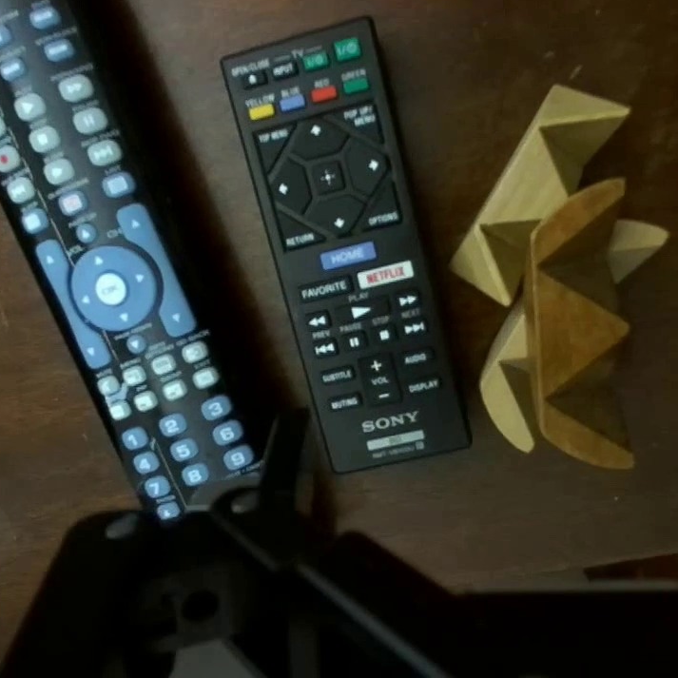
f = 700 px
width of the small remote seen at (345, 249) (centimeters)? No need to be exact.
Close to 4cm.

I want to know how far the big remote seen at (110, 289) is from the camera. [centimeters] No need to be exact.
Depth: 20cm.

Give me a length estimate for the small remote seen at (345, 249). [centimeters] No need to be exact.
It's 13cm long.

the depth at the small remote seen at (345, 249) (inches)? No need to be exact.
Roughly 8in.

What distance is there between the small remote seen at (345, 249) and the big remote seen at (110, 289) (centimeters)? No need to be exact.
I get 7cm.

